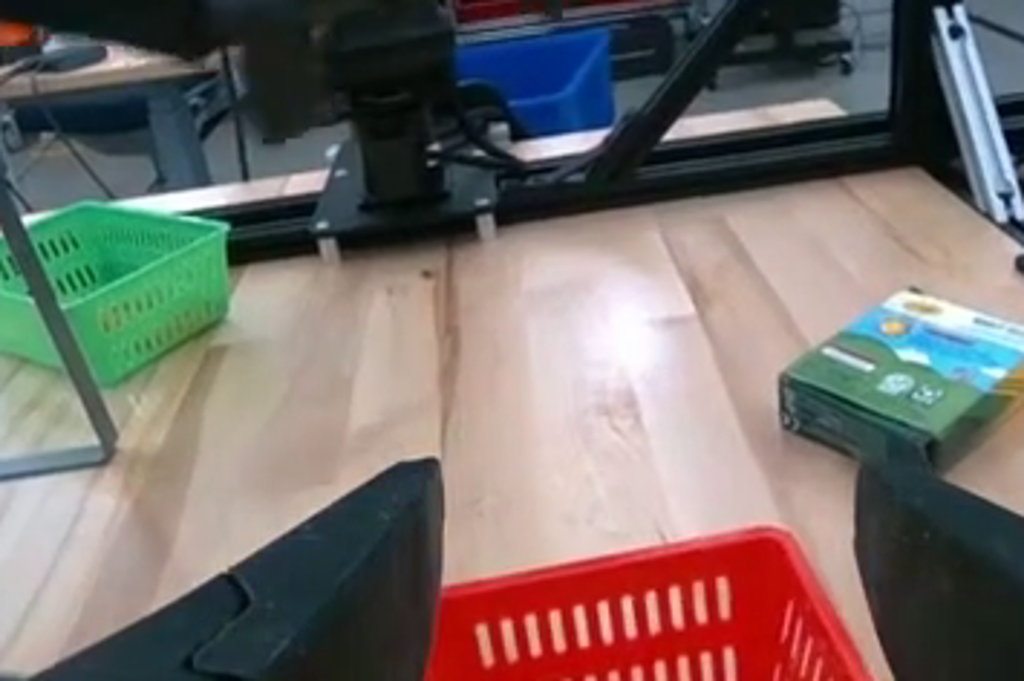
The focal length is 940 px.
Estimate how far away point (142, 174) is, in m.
2.317
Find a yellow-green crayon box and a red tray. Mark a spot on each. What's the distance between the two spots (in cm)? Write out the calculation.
Yellow-green crayon box: at (924, 373), depth: about 38.5 cm
Red tray: at (693, 624), depth: about 27.6 cm
Offset in the image plane: about 13.1 cm
Depth offset = 38.5 - 27.6 = 10.9 cm
Total distance = sqrt(offset in the image plane^2 + depth offset^2) = sqrt(13.1^2 + 10.9^2) = 17.0 cm
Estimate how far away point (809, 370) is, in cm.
39.6
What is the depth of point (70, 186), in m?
2.212
